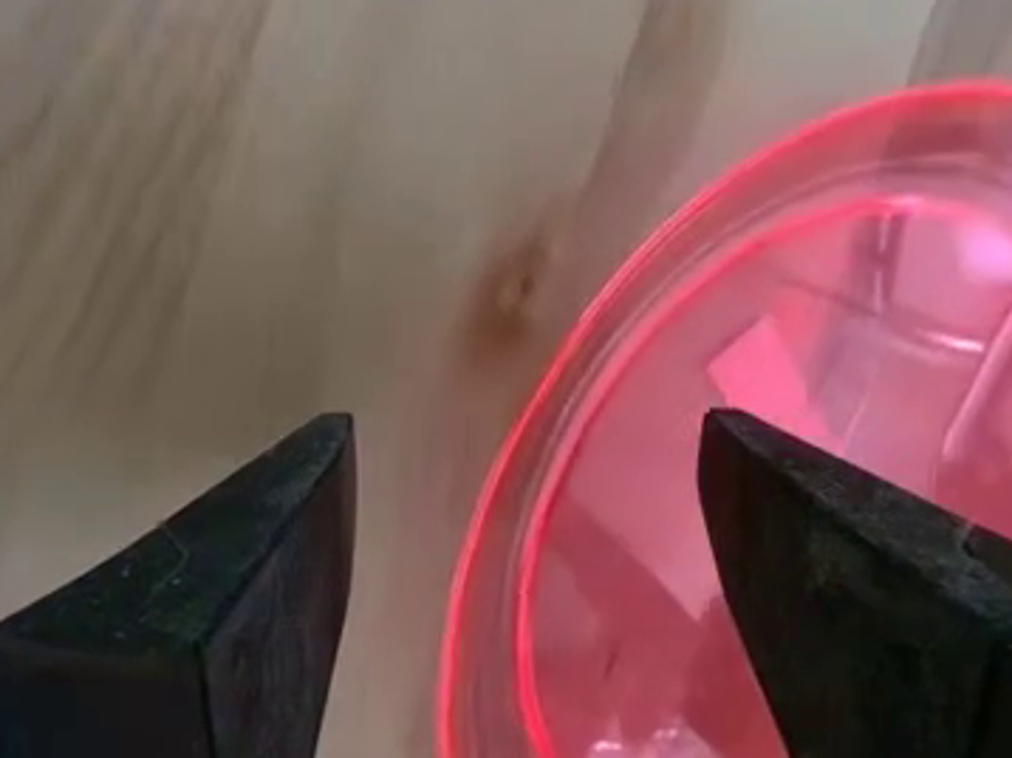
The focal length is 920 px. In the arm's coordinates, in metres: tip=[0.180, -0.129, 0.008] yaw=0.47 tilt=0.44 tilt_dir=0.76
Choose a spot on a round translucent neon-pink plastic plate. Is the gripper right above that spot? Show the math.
Round translucent neon-pink plastic plate: at (937, 287)
Where the gripper would land: (487, 426)
Gap right in the picture ≈ 0.081 m
Gap up in the picture ≈ 0.011 m
Picture right, in the arm's axes = (cos(yaw), sin(yaw)) = (cos(0.47), sin(0.47)) = (0.892, 0.453)
Picture up, in the arm's axes = (-sin(yaw), cos(yaw)) = (-0.453, 0.892)
Move = gap right * picture right + gap up * picture up = 0.081 * (0.892, 0.453) + 0.011 * (-0.453, 0.892) = (0.067, 0.047) m
Target = tip + move = (0.180, -0.129) + (0.067, 0.047) = (0.247, -0.082) m
Length of the move = sqrt(0.067^2 + 0.047^2) = 0.082 m
Lined up (within 0.02 m)? 0.082 >= 0.02, so no
